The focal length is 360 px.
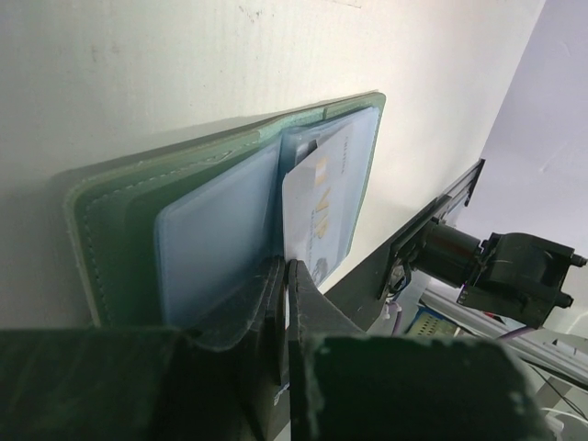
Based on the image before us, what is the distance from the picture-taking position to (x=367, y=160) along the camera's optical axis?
188 millimetres

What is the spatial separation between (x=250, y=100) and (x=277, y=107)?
0.048ft

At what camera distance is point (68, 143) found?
7.3 centimetres

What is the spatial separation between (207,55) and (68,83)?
3.5 cm

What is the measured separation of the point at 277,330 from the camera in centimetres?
10.0

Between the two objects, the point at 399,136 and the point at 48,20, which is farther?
the point at 399,136

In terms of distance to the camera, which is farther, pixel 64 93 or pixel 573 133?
pixel 573 133

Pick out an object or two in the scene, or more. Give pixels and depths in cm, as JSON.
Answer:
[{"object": "white credit card", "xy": [322, 207], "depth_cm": 15.4}]

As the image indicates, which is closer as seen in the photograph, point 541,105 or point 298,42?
point 298,42

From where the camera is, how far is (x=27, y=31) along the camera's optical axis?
0.061m

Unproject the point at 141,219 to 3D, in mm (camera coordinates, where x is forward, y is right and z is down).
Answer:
(88, -38, -1)

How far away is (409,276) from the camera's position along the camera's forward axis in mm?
381

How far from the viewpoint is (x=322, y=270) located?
190 millimetres

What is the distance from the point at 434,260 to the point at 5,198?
396mm

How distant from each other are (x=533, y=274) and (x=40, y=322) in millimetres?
384

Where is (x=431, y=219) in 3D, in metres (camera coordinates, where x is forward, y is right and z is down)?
(0.417, 0.155, -0.006)

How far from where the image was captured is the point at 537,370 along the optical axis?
0.668m

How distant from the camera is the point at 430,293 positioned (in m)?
0.762
